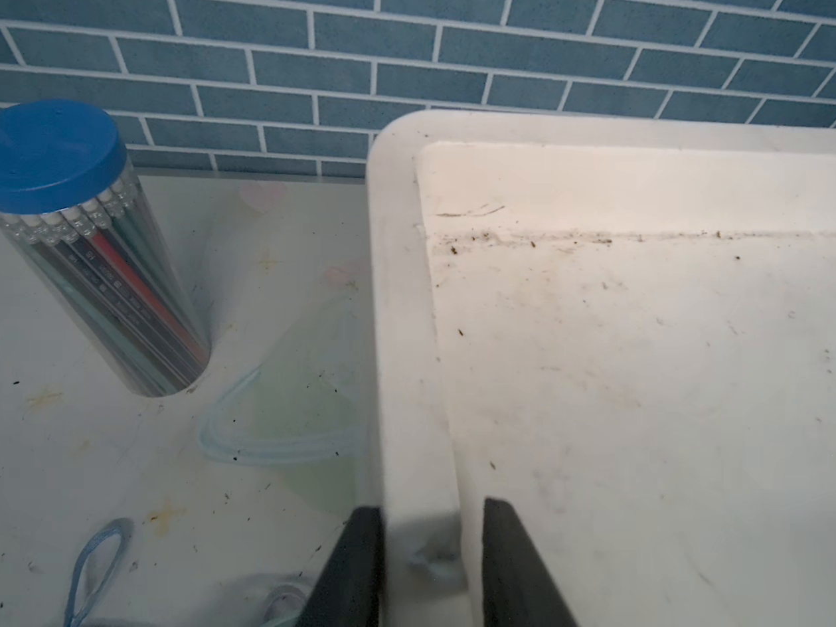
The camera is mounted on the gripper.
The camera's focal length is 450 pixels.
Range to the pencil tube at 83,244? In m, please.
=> about 0.233 meters
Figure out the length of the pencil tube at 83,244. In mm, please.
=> about 204 millimeters
